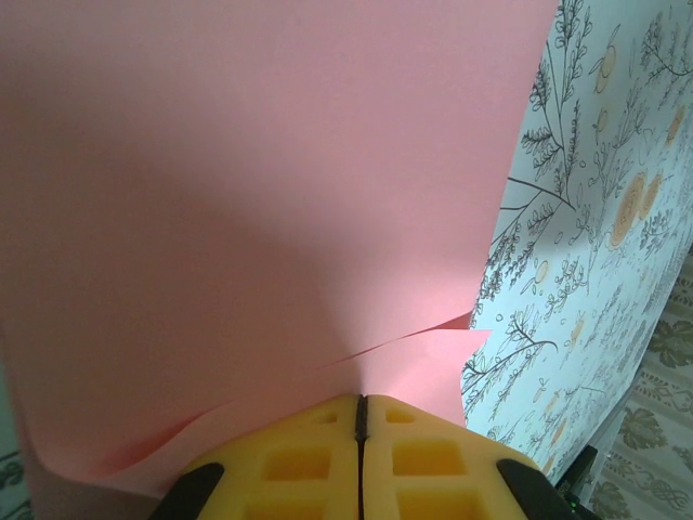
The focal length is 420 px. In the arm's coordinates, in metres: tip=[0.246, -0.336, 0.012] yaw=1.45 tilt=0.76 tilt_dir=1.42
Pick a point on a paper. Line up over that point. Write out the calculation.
Paper: at (272, 195)
Going straight down, the gripper lands at: (353, 411)
Error right in the image ~ -0.016 m
Error up in the image ~ 0.055 m
Image right, in the arm's axes = (cos(yaw), sin(yaw)) = (cos(1.45), sin(1.45)) = (0.121, 0.993)
Image up, in the arm's axes = (-sin(yaw), cos(yaw)) = (-0.993, 0.121)
Move = error right * image right + error up * image up = -0.016 * (0.121, 0.993) + 0.055 * (-0.993, 0.121) = (-0.057, -0.009) m
New position = tip + move = (0.246, -0.336) + (-0.057, -0.009) = (0.189, -0.345) m
Distance to move = sqrt((-0.057)**2 + (-0.009)**2) = 0.058 m
Lined up before the move (within 0.02 m)? 0.058 >= 0.02, so no
